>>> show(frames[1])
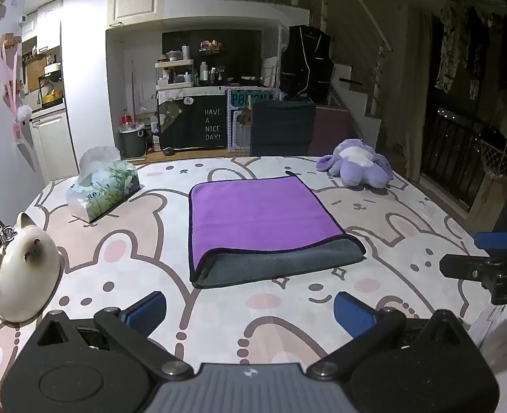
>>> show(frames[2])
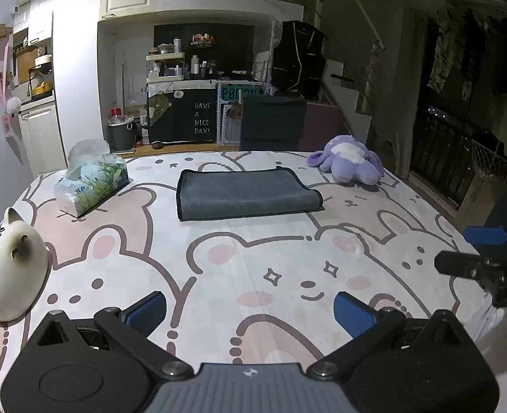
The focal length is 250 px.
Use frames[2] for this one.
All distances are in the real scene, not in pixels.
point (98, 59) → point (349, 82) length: 87 in
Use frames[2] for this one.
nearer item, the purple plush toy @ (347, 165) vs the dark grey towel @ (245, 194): the dark grey towel
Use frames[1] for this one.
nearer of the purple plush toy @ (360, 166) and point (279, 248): point (279, 248)
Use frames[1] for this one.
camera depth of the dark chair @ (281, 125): 54 in
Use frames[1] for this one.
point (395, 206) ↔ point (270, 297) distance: 18 in
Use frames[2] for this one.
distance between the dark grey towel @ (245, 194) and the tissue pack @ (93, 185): 13 in
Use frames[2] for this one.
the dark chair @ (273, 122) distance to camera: 53 in
